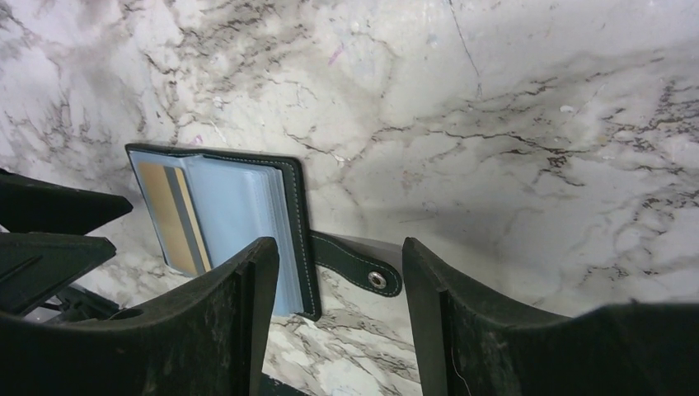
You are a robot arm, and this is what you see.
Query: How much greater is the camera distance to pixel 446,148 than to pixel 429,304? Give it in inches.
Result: 1.8 inches.
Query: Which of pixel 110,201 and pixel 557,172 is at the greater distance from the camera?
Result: Pixel 110,201.
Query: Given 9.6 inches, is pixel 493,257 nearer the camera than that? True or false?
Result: True.
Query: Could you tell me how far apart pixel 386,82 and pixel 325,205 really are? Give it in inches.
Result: 2.8 inches.
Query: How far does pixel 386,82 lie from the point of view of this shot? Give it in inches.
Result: 5.7 inches.
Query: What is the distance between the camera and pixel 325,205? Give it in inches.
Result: 7.3 inches.
